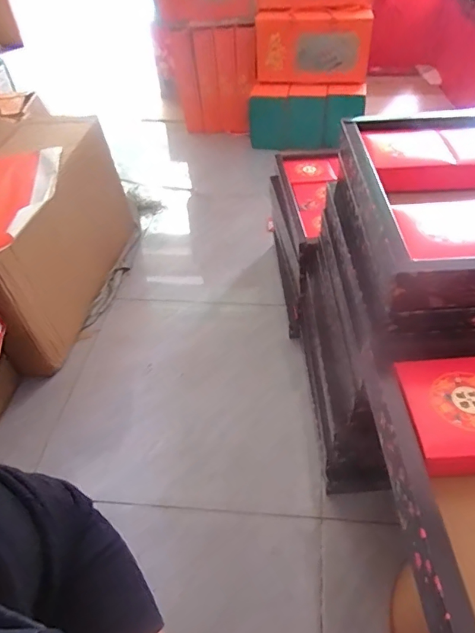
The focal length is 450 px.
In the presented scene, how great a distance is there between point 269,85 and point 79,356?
149.5 cm

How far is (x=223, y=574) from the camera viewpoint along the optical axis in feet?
2.487

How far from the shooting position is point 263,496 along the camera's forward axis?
0.861 m

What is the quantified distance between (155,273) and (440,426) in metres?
1.090

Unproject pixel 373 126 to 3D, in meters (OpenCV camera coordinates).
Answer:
(0.233, -0.322, 0.773)

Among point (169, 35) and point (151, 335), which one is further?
point (169, 35)

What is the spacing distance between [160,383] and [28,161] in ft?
2.163

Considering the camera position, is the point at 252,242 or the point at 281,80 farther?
the point at 281,80

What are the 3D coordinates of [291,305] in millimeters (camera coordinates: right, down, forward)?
(145, -27, 1181)

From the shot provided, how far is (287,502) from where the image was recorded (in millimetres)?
858

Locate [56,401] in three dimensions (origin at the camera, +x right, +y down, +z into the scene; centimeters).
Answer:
(-41.9, 20.0, 105.5)

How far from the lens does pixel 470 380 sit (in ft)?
1.593

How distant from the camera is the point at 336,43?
1875 mm

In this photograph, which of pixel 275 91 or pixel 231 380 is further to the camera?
pixel 275 91

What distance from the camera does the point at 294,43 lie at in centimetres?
189.6

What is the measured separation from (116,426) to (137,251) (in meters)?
0.666

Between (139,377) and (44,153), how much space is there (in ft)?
1.945

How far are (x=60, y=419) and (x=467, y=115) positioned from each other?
100.7cm

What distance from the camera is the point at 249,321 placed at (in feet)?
4.077

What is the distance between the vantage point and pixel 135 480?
898mm

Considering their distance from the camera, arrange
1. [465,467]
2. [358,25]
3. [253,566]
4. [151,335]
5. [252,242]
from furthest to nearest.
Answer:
[358,25]
[252,242]
[151,335]
[253,566]
[465,467]

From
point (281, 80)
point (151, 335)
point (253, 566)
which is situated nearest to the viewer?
point (253, 566)

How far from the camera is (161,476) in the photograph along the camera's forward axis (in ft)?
2.953
